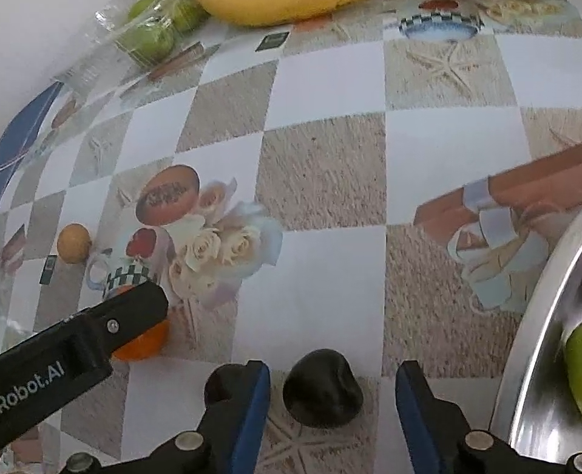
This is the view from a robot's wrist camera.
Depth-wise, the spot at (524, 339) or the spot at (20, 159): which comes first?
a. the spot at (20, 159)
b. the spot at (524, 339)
b
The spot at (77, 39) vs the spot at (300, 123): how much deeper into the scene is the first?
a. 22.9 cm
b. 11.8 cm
a
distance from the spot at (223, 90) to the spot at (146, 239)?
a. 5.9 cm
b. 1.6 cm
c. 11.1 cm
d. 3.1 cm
c
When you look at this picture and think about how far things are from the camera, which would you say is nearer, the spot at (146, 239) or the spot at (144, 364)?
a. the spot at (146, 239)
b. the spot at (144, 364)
b
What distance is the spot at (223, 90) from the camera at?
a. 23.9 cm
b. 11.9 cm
a
